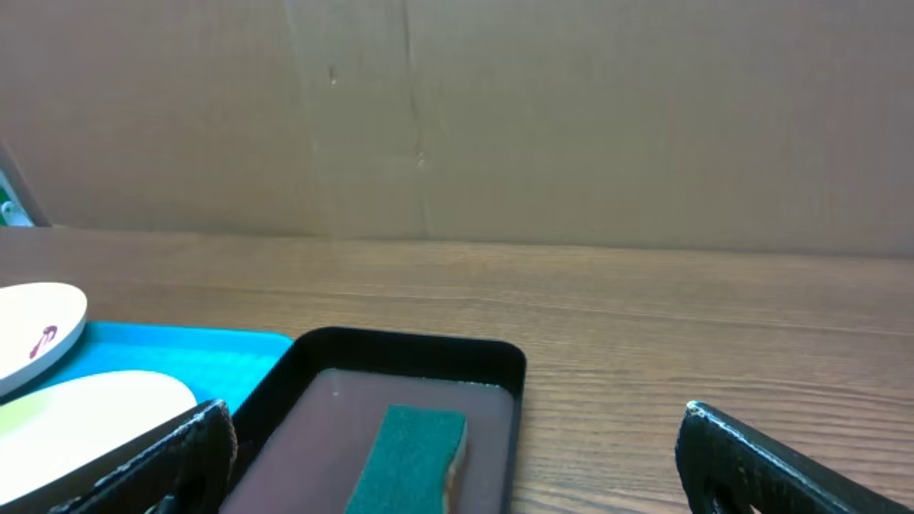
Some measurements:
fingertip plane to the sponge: 4.3 in.
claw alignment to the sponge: Left: 1.1 in / down: 6.0 in.
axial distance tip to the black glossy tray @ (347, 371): 9.6 in.
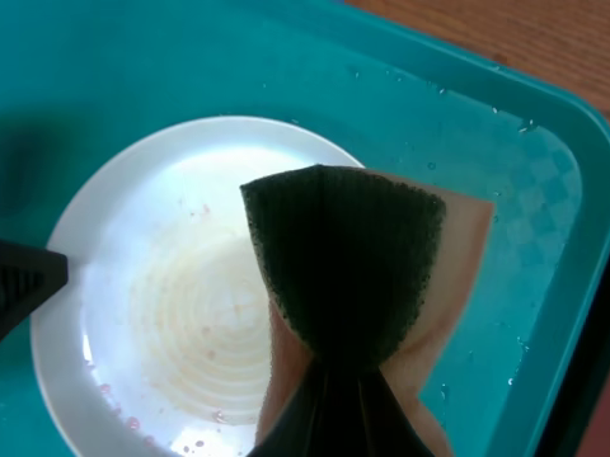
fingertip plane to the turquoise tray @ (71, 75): 6.6 in.
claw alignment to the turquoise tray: Left: 5.9 in / up: 2.1 in.
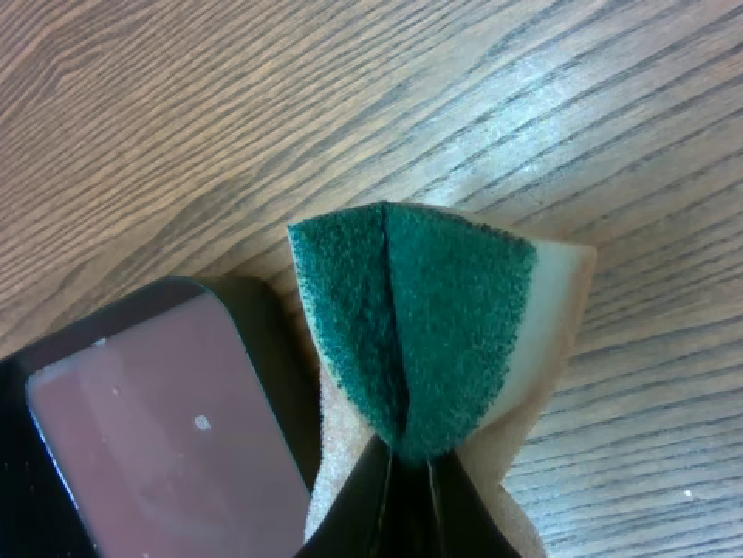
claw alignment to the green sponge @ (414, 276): Right: 0.1 in / up: 1.4 in.
